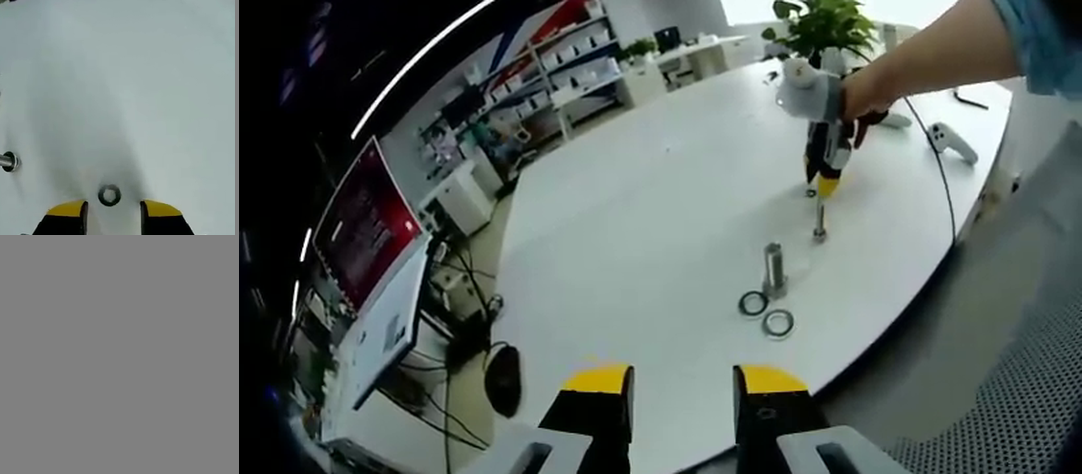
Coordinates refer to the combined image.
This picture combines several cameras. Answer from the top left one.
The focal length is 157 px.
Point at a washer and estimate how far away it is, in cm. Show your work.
Location: (109, 196)
Opposite edges: (98, 195), (121, 195)
Span in pixels = 121 - 98 = 23 px
Physical span ~ 1.9 cm
Distance = focal length * physical span / span in pixels = 157 * 1.9 / 23 = 13.0 cm
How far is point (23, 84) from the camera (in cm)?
16.1
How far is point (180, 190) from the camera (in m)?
0.124
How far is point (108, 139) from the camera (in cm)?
13.9
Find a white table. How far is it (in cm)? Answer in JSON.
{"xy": [177, 74], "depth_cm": 15.8}
